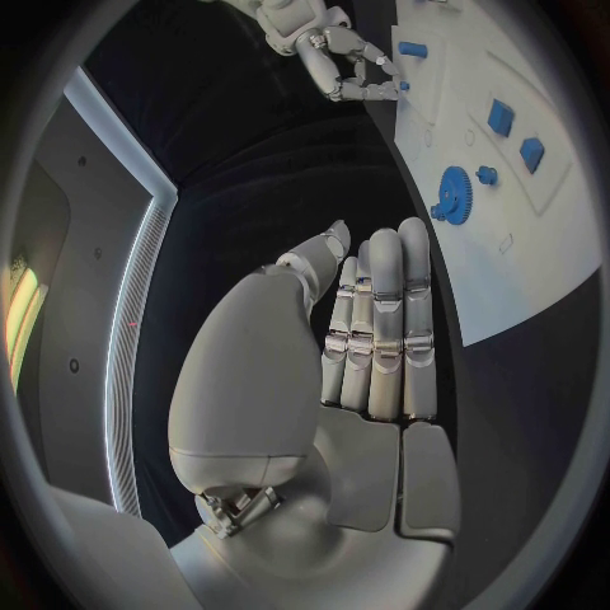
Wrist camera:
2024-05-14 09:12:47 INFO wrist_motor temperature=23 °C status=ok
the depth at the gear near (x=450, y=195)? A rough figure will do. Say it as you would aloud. fifteen centimetres
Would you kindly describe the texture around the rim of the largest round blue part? Evenly spaced gear teeth
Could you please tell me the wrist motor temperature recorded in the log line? The recorded wrist motor temperature is 23 °C.
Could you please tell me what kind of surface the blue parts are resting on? A white tabletop
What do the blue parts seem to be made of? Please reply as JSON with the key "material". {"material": "plastic"}
